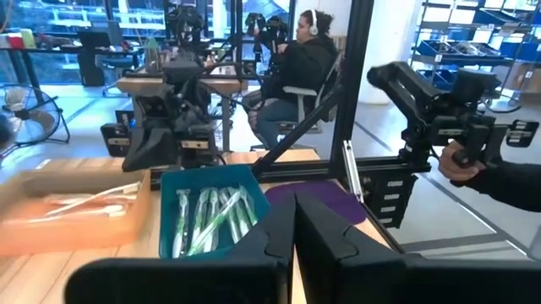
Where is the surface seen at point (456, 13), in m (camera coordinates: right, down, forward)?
(2.990, -2.307, 4.403)

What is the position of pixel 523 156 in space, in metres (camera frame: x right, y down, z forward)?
(2.794, 0.021, 3.009)

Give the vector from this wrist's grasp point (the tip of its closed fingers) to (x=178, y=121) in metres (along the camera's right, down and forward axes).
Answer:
(-0.158, -0.072, 0.323)

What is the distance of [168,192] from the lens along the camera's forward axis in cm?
56.5

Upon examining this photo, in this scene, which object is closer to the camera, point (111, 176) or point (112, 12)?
point (111, 176)

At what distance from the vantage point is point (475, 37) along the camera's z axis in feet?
14.68

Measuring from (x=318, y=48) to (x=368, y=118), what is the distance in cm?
223.2

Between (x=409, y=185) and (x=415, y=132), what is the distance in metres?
0.15

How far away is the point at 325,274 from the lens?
68mm

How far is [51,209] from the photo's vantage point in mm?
543

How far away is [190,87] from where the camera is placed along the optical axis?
464 mm

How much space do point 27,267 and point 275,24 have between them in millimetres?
2046

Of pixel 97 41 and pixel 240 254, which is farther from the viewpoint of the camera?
pixel 97 41

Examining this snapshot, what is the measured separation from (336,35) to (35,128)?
2973 millimetres

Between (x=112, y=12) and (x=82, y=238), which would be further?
(x=112, y=12)

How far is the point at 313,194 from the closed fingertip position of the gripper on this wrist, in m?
0.54

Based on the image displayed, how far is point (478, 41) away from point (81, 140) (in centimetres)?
588.4

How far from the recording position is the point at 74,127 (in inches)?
120.56

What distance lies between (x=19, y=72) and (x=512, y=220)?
561.4 cm

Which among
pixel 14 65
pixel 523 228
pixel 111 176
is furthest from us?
pixel 14 65

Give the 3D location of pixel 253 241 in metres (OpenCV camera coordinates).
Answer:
(-0.005, 0.020, 0.065)

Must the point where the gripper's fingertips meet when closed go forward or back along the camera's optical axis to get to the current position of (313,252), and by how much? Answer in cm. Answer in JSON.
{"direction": "back", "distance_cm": 3.2}

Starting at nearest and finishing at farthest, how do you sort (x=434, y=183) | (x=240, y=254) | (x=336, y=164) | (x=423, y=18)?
(x=240, y=254) < (x=336, y=164) < (x=434, y=183) < (x=423, y=18)

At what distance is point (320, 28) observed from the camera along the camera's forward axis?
2136 millimetres

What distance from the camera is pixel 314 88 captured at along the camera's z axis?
210.9cm

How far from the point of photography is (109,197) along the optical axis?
55.5 cm

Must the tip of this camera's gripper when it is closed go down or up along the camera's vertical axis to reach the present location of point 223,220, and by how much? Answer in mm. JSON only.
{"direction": "down", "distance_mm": 106}
